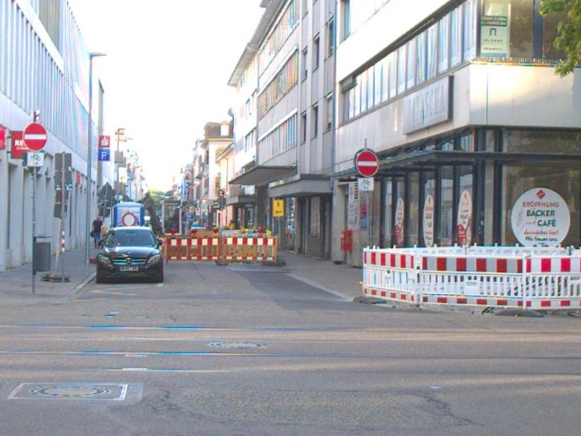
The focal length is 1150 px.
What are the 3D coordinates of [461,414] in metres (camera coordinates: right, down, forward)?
(1.42, 1.57, 9.71)

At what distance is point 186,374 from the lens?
1234 centimetres

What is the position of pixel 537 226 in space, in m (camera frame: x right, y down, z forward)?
(5.70, 0.18, 27.04)

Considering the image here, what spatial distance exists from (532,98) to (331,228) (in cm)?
2263

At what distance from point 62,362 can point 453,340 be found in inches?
233

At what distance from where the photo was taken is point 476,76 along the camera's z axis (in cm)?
2644

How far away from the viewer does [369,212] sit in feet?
132

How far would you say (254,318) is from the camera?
20.0m

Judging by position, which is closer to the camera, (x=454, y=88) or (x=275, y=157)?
(x=454, y=88)

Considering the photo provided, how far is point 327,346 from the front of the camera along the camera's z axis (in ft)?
50.0

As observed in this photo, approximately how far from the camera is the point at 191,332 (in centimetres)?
1687

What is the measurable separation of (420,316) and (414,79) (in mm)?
12905

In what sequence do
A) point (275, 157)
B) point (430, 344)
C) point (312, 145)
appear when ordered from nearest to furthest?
point (430, 344), point (312, 145), point (275, 157)

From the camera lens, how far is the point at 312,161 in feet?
176

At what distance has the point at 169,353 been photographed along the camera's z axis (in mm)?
13960

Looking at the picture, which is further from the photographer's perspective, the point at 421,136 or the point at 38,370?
the point at 421,136

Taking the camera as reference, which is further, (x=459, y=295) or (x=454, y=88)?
(x=454, y=88)

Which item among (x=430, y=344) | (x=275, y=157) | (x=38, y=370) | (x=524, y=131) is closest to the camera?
(x=38, y=370)

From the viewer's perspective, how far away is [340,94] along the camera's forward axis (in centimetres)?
4525

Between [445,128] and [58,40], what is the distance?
25.5 metres

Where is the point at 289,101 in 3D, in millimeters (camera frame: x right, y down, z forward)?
(-105, -6139, 64107)

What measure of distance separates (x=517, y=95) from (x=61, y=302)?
11.2 metres

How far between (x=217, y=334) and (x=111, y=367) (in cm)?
386
